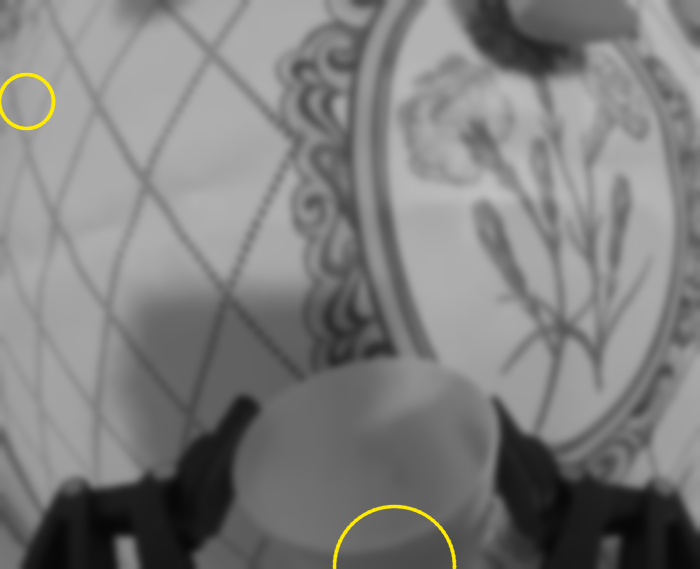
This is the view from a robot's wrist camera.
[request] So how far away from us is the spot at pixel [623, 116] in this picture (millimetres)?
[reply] 133 mm
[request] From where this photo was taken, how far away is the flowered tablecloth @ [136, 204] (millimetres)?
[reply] 161 mm
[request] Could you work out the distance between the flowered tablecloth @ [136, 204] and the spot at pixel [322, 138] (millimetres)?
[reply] 106 mm
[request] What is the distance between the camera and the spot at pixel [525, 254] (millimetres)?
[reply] 150 mm
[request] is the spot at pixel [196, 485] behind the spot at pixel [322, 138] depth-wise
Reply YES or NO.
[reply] NO
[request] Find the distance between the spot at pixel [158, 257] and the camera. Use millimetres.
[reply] 164 mm
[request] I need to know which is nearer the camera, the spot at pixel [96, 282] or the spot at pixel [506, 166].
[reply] The spot at pixel [506, 166]
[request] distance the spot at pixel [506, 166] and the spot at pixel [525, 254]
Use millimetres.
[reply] 43 mm
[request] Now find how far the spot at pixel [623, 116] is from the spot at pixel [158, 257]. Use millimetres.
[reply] 266 mm
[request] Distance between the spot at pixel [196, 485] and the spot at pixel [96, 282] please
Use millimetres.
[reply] 162 mm
